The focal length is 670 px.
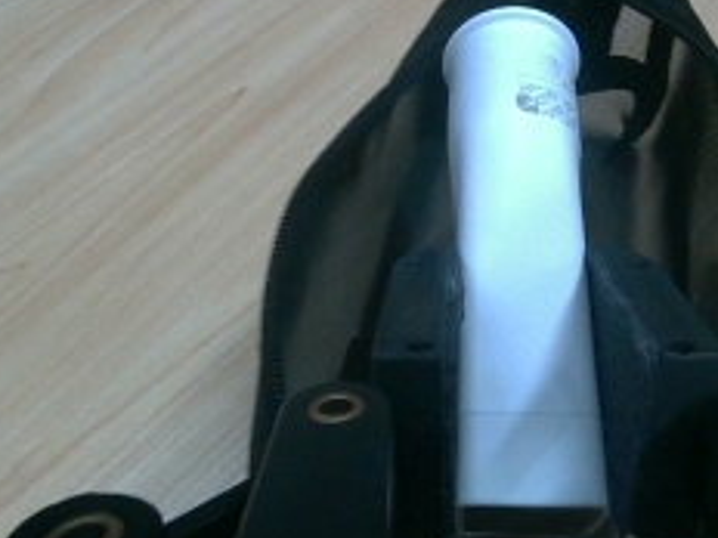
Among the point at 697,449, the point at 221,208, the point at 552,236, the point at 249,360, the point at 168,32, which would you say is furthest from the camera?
the point at 168,32

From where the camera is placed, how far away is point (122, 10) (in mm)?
283

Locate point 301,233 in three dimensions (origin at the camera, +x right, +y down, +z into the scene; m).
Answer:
(-0.009, -0.006, 0.114)

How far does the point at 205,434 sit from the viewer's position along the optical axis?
0.181 meters

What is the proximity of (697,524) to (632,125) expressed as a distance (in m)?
0.152

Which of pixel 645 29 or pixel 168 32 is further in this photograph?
pixel 168 32

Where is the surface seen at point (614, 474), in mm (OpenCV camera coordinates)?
(33, 27, 82)

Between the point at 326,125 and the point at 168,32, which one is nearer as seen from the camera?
the point at 326,125

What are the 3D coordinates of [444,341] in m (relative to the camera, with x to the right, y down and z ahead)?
(0.010, 0.009, 0.080)

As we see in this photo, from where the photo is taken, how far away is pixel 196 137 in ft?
0.786

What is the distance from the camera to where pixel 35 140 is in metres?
0.250

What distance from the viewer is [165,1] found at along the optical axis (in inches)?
11.16

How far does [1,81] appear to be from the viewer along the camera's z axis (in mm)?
269

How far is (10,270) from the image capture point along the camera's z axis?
0.724 feet

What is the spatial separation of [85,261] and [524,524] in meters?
0.172

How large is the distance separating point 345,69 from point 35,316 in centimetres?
13.0

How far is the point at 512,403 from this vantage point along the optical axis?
0.297 feet

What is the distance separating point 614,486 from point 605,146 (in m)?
0.148

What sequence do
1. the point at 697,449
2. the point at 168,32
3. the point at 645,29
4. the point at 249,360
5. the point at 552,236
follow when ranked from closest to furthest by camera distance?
the point at 697,449
the point at 552,236
the point at 645,29
the point at 249,360
the point at 168,32

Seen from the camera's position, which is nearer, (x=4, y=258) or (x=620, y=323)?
(x=620, y=323)

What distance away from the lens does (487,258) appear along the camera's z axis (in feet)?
0.340

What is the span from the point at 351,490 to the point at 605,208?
15.8cm

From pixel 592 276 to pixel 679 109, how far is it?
9.3 cm
